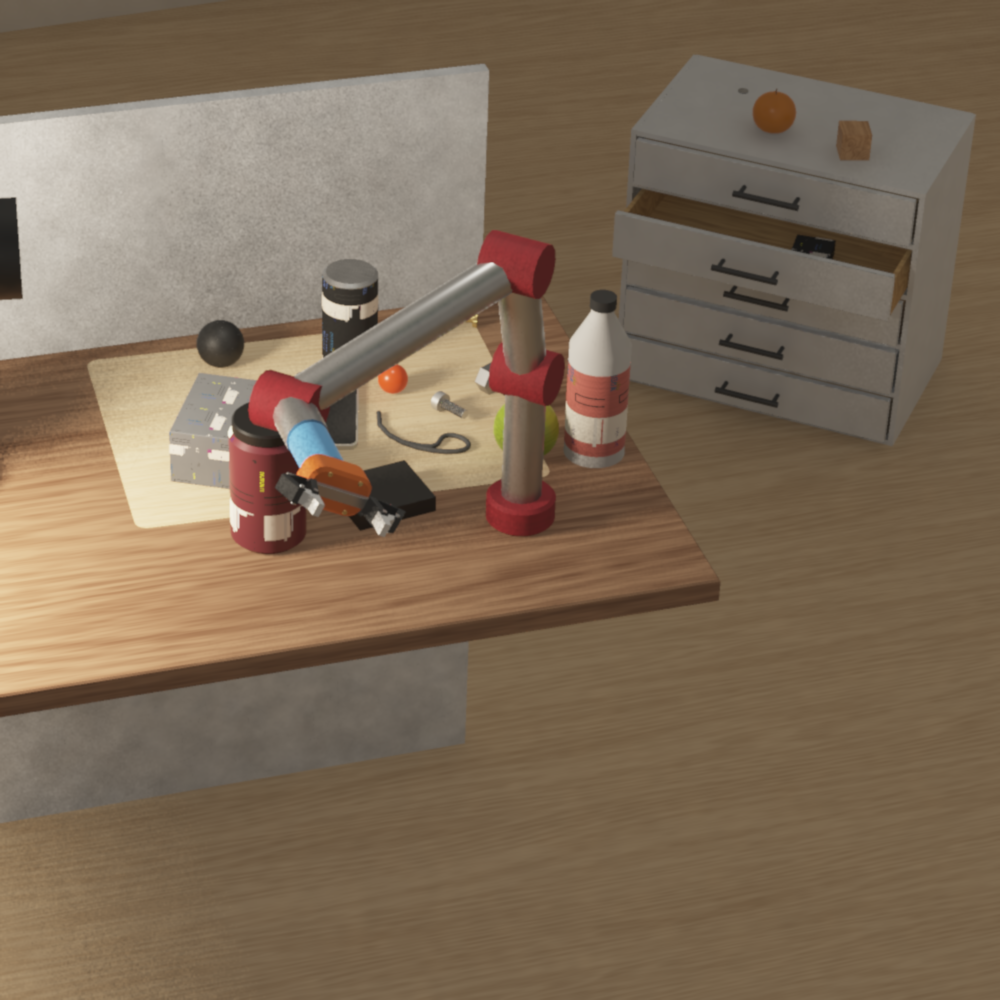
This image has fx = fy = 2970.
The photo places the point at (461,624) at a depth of 3.1 m.
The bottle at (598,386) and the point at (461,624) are 0.3 m apart.
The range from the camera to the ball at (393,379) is 3.5 m.
